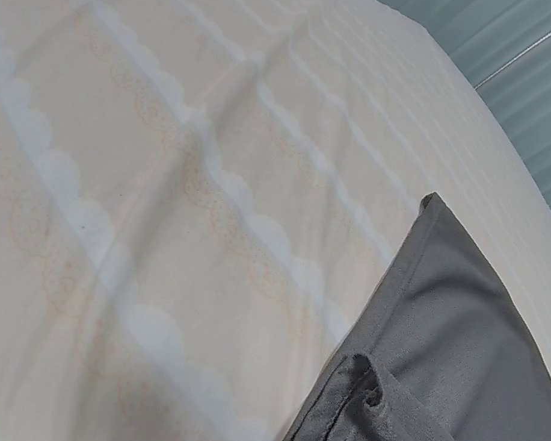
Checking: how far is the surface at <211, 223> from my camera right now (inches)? 6
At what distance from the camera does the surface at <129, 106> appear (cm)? 16
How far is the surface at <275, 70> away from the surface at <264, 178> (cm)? 12
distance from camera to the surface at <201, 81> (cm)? 20
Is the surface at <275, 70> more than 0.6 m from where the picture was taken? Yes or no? no
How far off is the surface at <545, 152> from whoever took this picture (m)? 1.15
